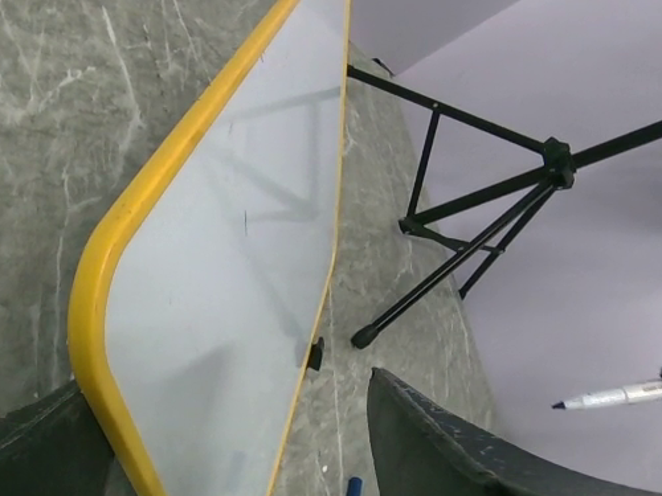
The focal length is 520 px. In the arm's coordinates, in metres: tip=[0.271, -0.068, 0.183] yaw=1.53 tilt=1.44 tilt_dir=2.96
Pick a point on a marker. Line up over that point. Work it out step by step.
Marker: pixel (656, 390)
Going straight down, the gripper lands at: (186, 397)
Gap right in the image: about 0.200 m
Gap up in the image: about 0.031 m
Image right, in the arm's axes = (cos(yaw), sin(yaw)) = (cos(1.53), sin(1.53)) = (0.041, 0.999)
Image up, in the arm's axes = (-sin(yaw), cos(yaw)) = (-0.999, 0.041)
Move = gap right * image right + gap up * image up = 0.200 * (0.041, 0.999) + 0.031 * (-0.999, 0.041) = (-0.023, 0.201) m
New position = tip + move = (0.271, -0.068) + (-0.023, 0.201) = (0.248, 0.133) m
Distance to move = sqrt((-0.023)^2 + 0.201^2) = 0.202 m
Lined up before the move (within 0.02 m)? 0.202 >= 0.02, so no
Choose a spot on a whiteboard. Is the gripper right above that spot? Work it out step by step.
Whiteboard: pixel (217, 291)
Going straight down, the gripper lands at: (186, 397)
Gap right in the image: about 0.006 m
Gap up in the image: about 0.040 m
Image right, in the arm's axes = (cos(yaw), sin(yaw)) = (cos(1.53), sin(1.53)) = (0.041, 0.999)
Image up, in the arm's axes = (-sin(yaw), cos(yaw)) = (-0.999, 0.041)
Move = gap right * image right + gap up * image up = 0.006 * (0.041, 0.999) + 0.040 * (-0.999, 0.041) = (-0.040, 0.008) m
New position = tip + move = (0.271, -0.068) + (-0.040, 0.008) = (0.231, -0.060) m
Distance to move = sqrt((-0.040)^2 + 0.008^2) = 0.041 m
Lined up (within 0.02 m)? 0.041 >= 0.02, so no
